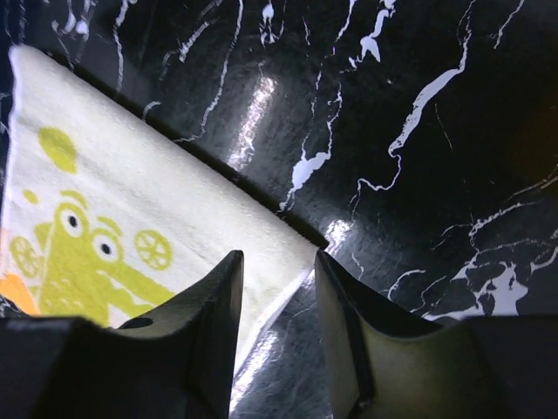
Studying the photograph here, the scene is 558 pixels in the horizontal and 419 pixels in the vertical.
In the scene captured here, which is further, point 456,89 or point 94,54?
point 94,54

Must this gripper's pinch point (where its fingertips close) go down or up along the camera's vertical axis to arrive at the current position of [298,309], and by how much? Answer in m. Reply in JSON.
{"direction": "down", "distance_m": 0.044}

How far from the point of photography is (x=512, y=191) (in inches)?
6.41

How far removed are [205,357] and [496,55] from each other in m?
0.169

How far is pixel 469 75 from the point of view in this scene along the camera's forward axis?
0.155m

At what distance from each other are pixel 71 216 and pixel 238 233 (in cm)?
14.9

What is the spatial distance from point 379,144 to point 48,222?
26.7cm

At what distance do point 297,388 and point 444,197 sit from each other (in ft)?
0.552

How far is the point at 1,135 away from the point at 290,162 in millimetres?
252

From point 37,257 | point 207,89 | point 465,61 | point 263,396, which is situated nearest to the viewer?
point 465,61

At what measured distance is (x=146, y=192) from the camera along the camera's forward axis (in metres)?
0.233

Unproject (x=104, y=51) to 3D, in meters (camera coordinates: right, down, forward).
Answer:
(-0.116, -0.105, 0.220)

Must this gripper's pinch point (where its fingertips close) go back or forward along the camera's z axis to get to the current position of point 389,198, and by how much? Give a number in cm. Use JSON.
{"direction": "forward", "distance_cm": 3.5}

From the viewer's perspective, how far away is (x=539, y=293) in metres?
0.172

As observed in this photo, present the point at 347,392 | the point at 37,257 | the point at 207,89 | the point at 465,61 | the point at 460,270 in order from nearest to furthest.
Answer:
the point at 347,392 → the point at 465,61 → the point at 460,270 → the point at 207,89 → the point at 37,257

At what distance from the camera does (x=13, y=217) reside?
0.964 ft

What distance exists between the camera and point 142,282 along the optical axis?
10.20 inches

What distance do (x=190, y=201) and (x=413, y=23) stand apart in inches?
6.24

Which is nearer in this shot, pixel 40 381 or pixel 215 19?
pixel 40 381

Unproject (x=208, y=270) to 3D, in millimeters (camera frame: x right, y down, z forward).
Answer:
(-51, 39, 234)

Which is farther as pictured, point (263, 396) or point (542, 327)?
point (263, 396)

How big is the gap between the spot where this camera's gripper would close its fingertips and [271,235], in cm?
5.3

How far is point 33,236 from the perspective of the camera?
0.291 m

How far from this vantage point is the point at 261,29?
18.2 cm

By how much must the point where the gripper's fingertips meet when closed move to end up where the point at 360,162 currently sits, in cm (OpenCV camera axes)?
(4.4, -4.7, 3.5)

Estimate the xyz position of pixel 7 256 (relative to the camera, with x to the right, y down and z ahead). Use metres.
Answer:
(-0.256, 0.040, 0.314)

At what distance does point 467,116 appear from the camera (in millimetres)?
160
